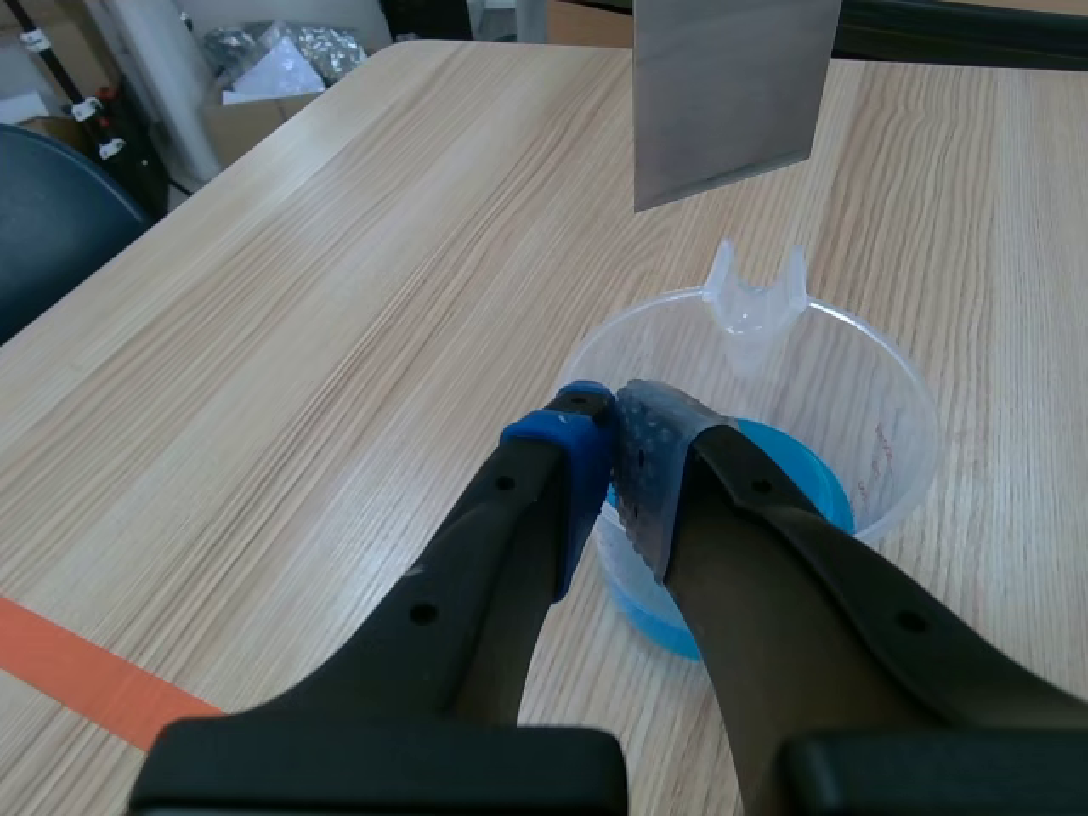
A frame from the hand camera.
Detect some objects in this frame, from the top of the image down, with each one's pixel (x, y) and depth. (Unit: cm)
cardboard box: [80, 50]; 187.8 cm
clear plastic bag: [330, 51]; 197.3 cm
grey metal plate: [726, 90]; 17.1 cm
cardboard box: [232, 130]; 193.6 cm
dark chair: [62, 218]; 42.5 cm
clear plastic cup: [811, 371]; 19.9 cm
blue round object: [820, 485]; 20.7 cm

